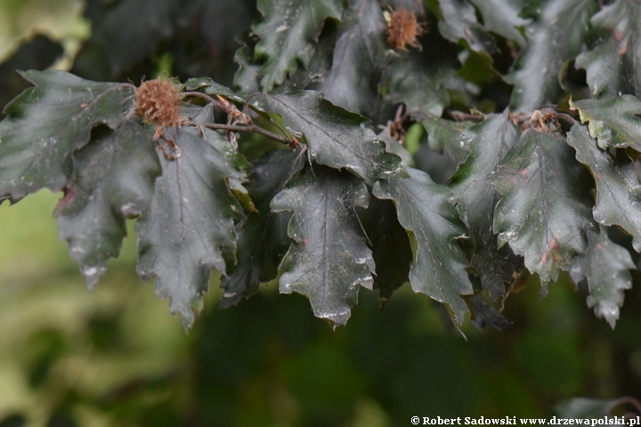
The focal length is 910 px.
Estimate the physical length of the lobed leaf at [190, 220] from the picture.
I'd say 74 mm.
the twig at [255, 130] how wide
I'd put it at 3 mm.
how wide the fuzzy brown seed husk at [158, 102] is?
20 mm or so.
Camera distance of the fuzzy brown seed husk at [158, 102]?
Its depth is about 360 mm.
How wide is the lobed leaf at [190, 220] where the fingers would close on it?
My estimate is 36 mm.
